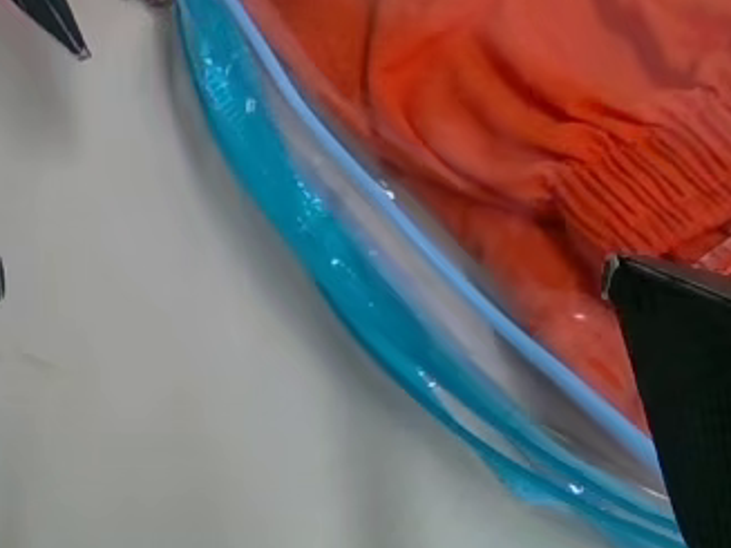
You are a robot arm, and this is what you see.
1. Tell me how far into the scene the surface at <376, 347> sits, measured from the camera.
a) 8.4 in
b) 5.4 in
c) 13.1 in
a) 8.4 in
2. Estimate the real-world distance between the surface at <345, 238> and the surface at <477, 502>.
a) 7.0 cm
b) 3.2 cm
a) 7.0 cm
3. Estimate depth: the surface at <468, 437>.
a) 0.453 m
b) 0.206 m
b) 0.206 m
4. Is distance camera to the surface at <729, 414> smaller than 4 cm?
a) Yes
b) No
b) No
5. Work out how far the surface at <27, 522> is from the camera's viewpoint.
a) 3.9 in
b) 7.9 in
b) 7.9 in
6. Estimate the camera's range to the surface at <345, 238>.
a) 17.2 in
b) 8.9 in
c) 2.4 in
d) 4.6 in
b) 8.9 in
